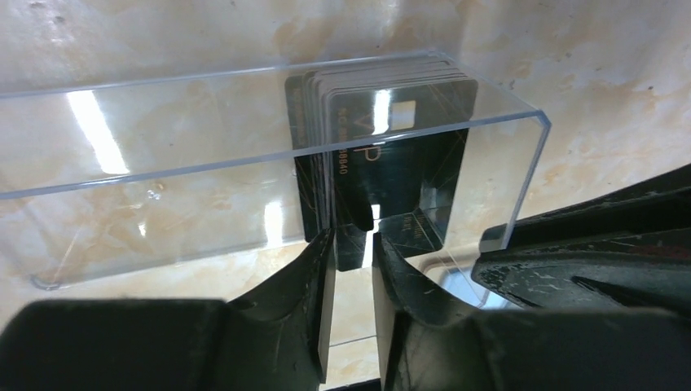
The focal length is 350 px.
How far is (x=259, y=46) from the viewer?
125 millimetres

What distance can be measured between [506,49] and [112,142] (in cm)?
16.3

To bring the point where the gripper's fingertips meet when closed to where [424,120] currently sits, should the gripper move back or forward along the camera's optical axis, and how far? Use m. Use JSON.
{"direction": "back", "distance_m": 0.022}

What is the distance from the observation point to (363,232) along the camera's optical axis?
0.151m

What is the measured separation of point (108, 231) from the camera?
15.5cm

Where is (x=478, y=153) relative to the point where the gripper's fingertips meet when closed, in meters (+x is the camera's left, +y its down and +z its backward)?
(-0.064, -0.040, -0.027)

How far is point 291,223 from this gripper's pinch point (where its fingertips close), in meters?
0.043

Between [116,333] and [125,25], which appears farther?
[125,25]

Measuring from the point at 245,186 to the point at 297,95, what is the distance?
0.048 metres

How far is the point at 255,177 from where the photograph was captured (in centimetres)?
15.7

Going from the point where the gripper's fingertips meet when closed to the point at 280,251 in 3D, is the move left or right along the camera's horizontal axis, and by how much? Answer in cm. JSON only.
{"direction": "left", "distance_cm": 3.8}

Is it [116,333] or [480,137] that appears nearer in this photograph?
[116,333]

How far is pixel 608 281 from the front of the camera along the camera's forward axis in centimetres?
10.4

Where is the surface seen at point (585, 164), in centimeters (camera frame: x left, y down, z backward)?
(-13.9, -1.9, -20.7)

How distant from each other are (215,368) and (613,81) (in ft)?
0.700

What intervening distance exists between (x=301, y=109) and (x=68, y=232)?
0.114 m

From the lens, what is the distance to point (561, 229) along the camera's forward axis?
12.3cm

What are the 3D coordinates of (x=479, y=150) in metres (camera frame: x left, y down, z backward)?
(-0.064, -0.023, -0.175)

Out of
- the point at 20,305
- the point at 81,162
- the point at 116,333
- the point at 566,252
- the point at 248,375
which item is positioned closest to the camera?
the point at 116,333

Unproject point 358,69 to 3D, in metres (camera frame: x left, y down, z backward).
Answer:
(-0.003, -0.049, -0.136)

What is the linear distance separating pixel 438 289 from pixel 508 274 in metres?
0.052

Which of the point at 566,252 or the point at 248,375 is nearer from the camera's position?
the point at 248,375

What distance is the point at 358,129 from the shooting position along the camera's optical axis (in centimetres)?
12.2

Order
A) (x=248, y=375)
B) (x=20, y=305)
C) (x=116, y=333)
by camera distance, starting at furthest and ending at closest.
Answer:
(x=20, y=305) → (x=248, y=375) → (x=116, y=333)

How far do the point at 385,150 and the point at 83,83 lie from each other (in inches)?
4.18

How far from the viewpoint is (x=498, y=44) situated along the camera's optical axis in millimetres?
147

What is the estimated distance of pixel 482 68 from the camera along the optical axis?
0.498ft
